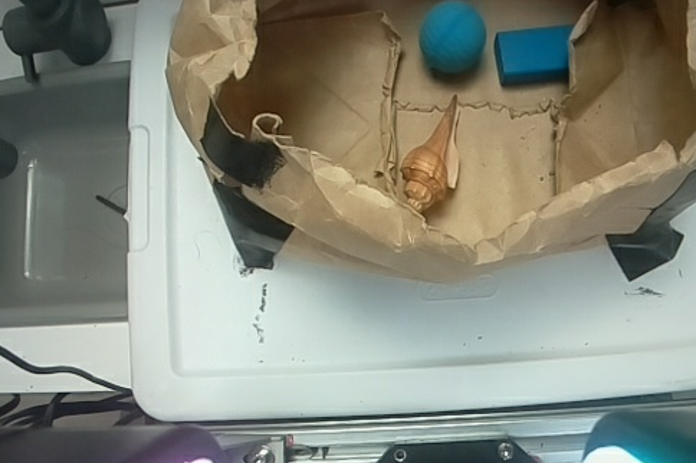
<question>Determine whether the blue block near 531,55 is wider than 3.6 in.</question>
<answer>no</answer>
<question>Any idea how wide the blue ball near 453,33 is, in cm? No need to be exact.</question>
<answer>Close to 4 cm.</answer>
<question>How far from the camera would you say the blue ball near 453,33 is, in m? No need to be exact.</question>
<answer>Estimated at 0.28 m.</answer>
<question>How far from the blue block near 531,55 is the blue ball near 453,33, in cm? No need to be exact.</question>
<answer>Roughly 5 cm.</answer>
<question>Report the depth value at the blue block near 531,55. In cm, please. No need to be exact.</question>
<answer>It's about 29 cm away.</answer>
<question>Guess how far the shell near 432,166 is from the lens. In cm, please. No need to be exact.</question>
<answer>Approximately 27 cm.</answer>
